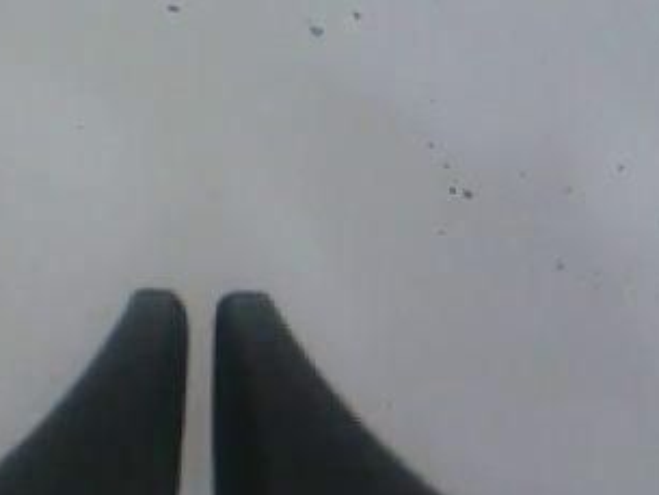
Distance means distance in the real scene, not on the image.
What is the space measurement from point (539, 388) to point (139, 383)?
60.6cm

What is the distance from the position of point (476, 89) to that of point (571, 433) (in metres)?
0.221

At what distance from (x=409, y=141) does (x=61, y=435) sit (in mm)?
553

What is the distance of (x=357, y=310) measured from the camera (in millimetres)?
660

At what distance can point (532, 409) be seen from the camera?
2.232 ft

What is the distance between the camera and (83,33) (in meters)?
0.599

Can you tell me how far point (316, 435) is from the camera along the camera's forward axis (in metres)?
0.086

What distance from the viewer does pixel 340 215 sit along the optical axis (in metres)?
0.640

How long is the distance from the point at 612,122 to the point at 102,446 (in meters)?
0.578

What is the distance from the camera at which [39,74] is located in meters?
0.613

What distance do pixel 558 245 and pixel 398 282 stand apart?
9.5cm

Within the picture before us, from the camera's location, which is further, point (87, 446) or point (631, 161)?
point (631, 161)

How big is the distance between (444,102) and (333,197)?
0.280 feet

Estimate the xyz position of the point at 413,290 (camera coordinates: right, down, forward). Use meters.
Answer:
(0.050, 0.025, 0.656)

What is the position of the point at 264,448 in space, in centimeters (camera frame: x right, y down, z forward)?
(-0.5, 1.5, 8.4)

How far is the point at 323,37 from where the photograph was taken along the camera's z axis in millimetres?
602

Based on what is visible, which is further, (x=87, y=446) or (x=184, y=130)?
(x=184, y=130)

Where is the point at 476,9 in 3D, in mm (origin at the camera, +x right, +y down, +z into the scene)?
(83, -134, 599)

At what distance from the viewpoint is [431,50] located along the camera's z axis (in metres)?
0.606

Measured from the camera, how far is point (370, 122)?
62.1 cm

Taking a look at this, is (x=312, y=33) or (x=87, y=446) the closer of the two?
(x=87, y=446)
